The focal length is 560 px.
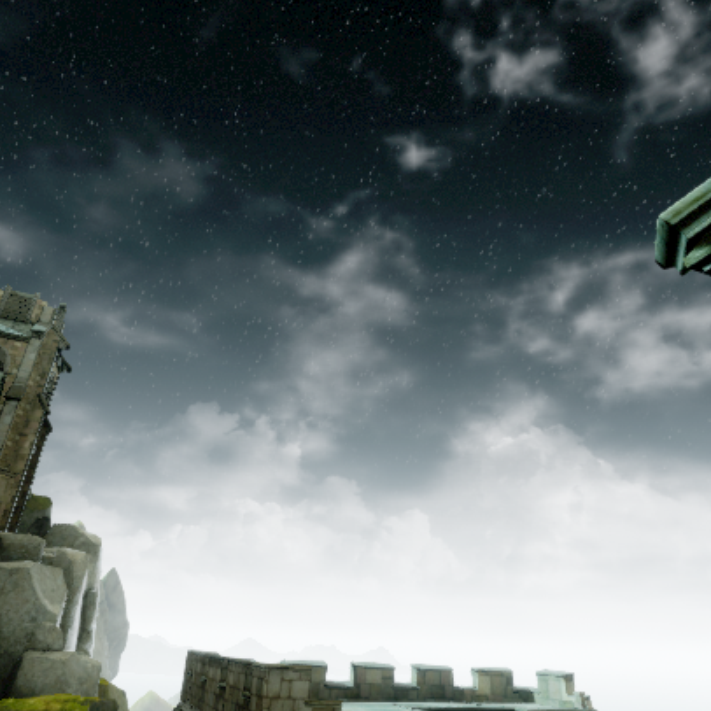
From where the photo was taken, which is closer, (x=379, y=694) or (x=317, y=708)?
(x=317, y=708)

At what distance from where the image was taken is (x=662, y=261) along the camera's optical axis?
15.3 feet

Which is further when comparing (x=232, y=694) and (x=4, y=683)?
(x=4, y=683)

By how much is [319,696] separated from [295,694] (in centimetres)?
1513

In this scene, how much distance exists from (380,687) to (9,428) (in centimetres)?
2612

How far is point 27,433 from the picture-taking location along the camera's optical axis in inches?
1408

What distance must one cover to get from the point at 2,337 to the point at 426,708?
1302 inches

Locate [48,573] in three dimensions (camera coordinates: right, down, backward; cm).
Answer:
(-1795, 1257, -3339)

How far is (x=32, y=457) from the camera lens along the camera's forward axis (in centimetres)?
3903

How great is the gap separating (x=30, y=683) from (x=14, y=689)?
67cm

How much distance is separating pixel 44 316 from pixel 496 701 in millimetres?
37388

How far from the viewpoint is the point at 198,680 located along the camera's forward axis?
23799 mm

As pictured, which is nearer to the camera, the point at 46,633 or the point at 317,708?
the point at 317,708

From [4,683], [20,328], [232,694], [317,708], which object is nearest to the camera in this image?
[317,708]

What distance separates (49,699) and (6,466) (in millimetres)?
14414

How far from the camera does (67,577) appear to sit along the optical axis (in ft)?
118

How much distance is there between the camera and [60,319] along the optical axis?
42539 millimetres

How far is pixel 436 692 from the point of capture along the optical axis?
31.1 meters

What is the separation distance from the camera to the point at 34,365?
36759mm

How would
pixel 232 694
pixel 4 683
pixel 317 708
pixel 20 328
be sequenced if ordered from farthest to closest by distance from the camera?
pixel 20 328
pixel 4 683
pixel 232 694
pixel 317 708

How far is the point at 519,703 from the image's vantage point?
32.6m

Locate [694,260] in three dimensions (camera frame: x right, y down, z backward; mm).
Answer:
(2617, -754, -4306)

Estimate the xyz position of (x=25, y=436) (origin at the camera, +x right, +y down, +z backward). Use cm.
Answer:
(-2086, 500, -3564)
